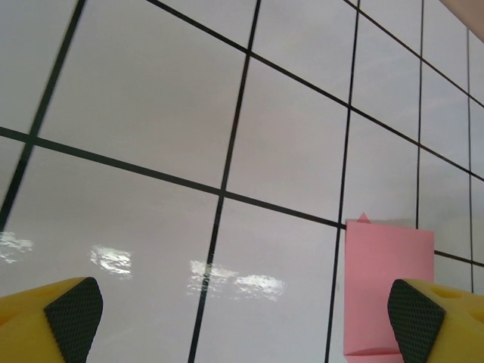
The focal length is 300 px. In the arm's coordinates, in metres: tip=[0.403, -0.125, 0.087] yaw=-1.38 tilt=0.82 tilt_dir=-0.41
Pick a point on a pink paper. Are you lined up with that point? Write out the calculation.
Pink paper: pixel (382, 253)
Going straight down, the gripper lands at: (169, 270)
Offset right in the picture ≈ 0.178 m
Offset up in the picture ≈ 0.003 m
Picture right, in the arm's axes = (cos(yaw), sin(yaw)) = (cos(-1.38), sin(-1.38)) = (0.190, -0.982)
Picture up, in the arm's axes = (-sin(yaw), cos(yaw)) = (0.982, 0.190)
Move = offset right × picture right + offset up × picture up = 0.178 × (0.190, -0.982) + 0.003 × (0.982, 0.190) = (0.037, -0.174) m
Target = tip + move = (0.403, -0.125) + (0.037, -0.174) = (0.440, -0.299) m
Length of the move = √(0.037² + (-0.174)²) = 0.178 m
Lined up (within 0.02 m)? 0.178 ≥ 0.02, so no
